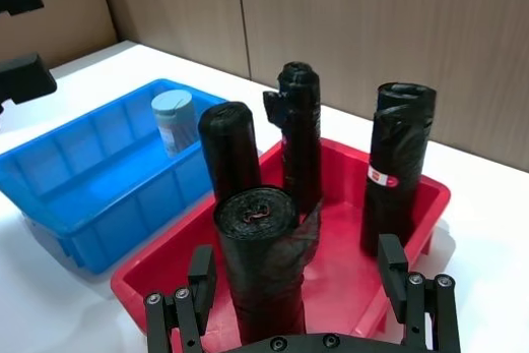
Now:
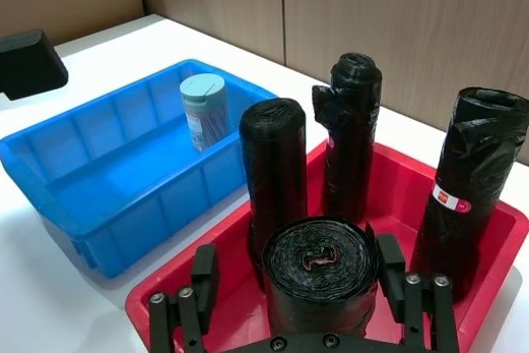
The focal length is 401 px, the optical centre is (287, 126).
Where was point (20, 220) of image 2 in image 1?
[10, 229]
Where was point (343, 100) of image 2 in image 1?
[289, 101]
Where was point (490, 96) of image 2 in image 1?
[403, 88]
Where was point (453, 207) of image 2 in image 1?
[384, 183]
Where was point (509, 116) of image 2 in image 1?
[416, 102]
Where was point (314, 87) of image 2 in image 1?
[264, 93]
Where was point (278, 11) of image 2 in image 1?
[240, 31]
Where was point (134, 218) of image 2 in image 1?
[115, 217]
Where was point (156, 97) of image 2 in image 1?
[131, 114]
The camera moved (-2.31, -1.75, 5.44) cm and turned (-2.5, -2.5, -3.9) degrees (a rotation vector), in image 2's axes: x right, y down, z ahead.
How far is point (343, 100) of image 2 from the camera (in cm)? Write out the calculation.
Same point in image 1: (289, 101)
Lens distortion: small
With the camera's turn undone = (289, 101) rotated by (2.5, 2.5, 3.9) degrees = (309, 84)
Disparity in x = 309 - 343 = -34 px
Pixels from centre = 309 - 287 = 22 px
Depth = (focal length × move right - pixels from centre × move ahead) / disparity = (401 × (-2.31) - 22 × 5.44) / (-34) = (-926.31 - 119.68) / (-34) = -1045.99 / (-34) = 30.8 cm
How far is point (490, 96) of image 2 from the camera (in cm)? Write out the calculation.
Same point in image 1: (403, 88)
Lens distortion: small
With the camera's turn undone = (403, 88) rotated by (2.5, 2.5, 3.9) degrees = (426, 78)
Disparity in x = 426 - 490 = -64 px
Pixels from centre = 426 - 287 = 139 px
Depth = (focal length × move right - pixels from centre × move ahead) / disparity = (401 × (-2.31) - 139 × 5.44) / (-64) = (-926.31 - 756.16) / (-64) = -1682.47 / (-64) = 26.3 cm
